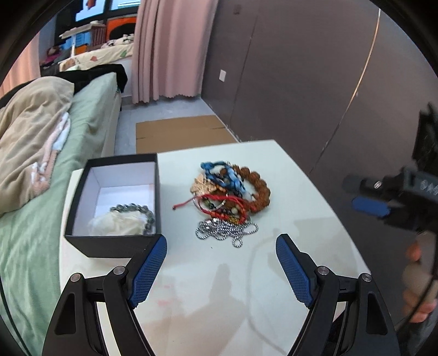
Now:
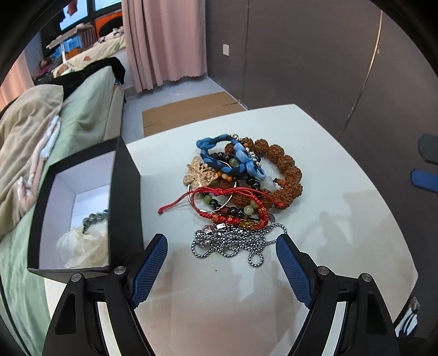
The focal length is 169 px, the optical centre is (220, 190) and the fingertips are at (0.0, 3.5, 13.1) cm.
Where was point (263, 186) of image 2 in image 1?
[244, 197]
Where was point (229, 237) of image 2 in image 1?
[221, 227]
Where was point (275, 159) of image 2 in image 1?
[253, 181]
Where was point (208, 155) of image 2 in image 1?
[210, 174]
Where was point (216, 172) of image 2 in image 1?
[215, 185]
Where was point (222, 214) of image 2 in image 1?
[217, 212]
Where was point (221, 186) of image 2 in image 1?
[218, 194]
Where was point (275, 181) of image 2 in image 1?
[252, 195]
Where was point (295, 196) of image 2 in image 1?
[264, 206]
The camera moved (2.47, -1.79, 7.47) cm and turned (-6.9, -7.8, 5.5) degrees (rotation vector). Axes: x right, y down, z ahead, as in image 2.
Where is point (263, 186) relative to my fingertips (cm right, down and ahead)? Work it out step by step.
Match in image 1: (244, 197)
Lens distortion: small
Without the rotation = (244, 197) rotated by (6.9, 7.8, -5.5) degrees = (268, 173)
Parallax in y = 173 - 186 = -13 px
Pixels from centre = 173 - 190 = -17 px
Depth = (focal length * move down - pixels from centre * move ahead) / parallax = (169 * (-1.79) - (-17) * 7.47) / (-13) = (-302.51 - (-126.99)) / (-13) = -175.52 / (-13) = 13.5 cm
Right of the camera = (x - centre x) * depth / focal length = (263 - 220) * 13.5 / 169 = 3.4 cm
Down from the camera = (y - centre y) * depth / focal length = (186 - 190) * 13.5 / 169 = -0.3 cm
Offset = (right, down, depth) - fingertips = (3.4, -0.3, 13.5) - (0.0, 3.5, 13.1) = (3.4, -3.8, 0.4) cm
Between the fingers? no
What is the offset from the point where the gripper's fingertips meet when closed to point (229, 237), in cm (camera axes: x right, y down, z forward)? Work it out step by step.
Match in image 1: (221, 227)
Lens distortion: small
Without the rotation = (221, 227) rotated by (6.9, 7.8, -5.5) degrees = (246, 205)
Parallax in y = 205 - 237 = -32 px
Pixels from centre = 205 - 190 = 15 px
Depth = (focal length * move down - pixels from centre * move ahead) / parallax = (169 * (-1.79) - 15 * 7.47) / (-32) = (-302.51 - 112.05) / (-32) = -414.56 / (-32) = 13.0 cm
Right of the camera = (x - centre x) * depth / focal length = (229 - 220) * 13.0 / 169 = 0.7 cm
Down from the camera = (y - centre y) * depth / focal length = (237 - 190) * 13.0 / 169 = 3.6 cm
Offset = (right, down, depth) - fingertips = (0.7, 3.6, 13.0) - (0.0, 3.5, 13.1) = (0.7, 0.1, -0.1) cm
Between the fingers? yes
